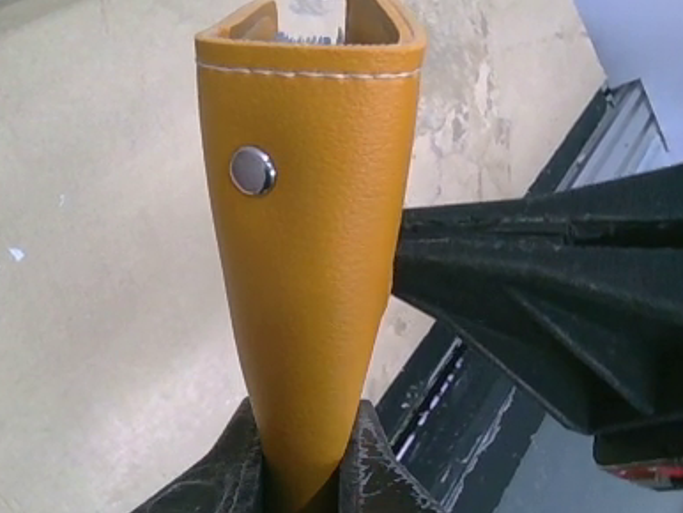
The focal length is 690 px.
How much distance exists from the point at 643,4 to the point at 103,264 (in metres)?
0.66

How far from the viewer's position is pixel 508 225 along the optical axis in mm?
150

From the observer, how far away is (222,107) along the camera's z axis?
0.272 ft

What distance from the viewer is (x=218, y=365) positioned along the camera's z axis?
41.0 centimetres

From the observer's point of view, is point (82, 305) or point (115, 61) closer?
point (82, 305)

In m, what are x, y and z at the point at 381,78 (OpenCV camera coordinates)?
(0.005, -0.020, 0.081)

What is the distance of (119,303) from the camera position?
37.5 cm

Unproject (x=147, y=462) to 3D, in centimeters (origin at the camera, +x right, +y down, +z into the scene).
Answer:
(-10.6, 11.3, 37.3)

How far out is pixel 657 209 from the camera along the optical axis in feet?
0.46

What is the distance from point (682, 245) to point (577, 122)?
2.084ft

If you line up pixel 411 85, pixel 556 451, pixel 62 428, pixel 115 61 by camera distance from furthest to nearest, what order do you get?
pixel 556 451
pixel 115 61
pixel 62 428
pixel 411 85

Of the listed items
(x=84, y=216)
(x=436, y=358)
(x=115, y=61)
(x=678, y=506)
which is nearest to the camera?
(x=84, y=216)

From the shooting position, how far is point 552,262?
142 mm

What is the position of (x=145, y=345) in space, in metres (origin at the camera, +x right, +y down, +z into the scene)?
(-0.108, 0.050, 0.382)

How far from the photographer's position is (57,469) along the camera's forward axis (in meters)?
0.34

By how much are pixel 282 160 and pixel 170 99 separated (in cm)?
35.2

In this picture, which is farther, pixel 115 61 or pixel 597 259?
pixel 115 61

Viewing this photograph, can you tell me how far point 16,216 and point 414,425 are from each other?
0.31 metres

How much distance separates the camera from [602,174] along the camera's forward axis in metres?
0.74

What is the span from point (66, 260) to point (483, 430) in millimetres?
353

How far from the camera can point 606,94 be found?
0.80 m

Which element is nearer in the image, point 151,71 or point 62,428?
point 62,428

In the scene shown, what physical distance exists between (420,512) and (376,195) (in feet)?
0.13
